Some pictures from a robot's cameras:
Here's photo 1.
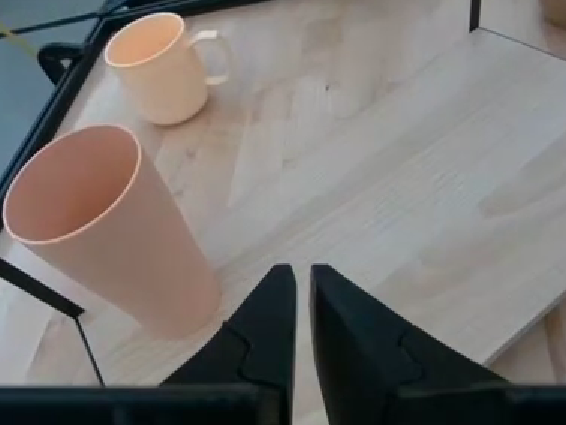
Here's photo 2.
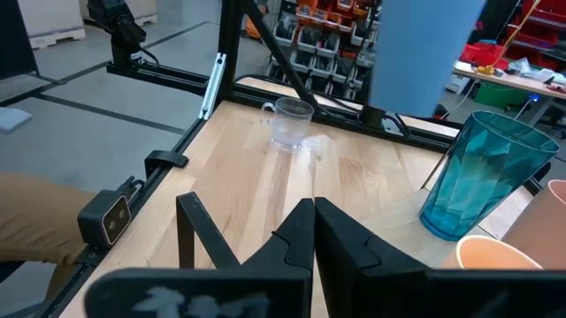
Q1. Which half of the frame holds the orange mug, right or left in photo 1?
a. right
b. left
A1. b

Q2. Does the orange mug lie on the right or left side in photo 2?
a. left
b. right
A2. b

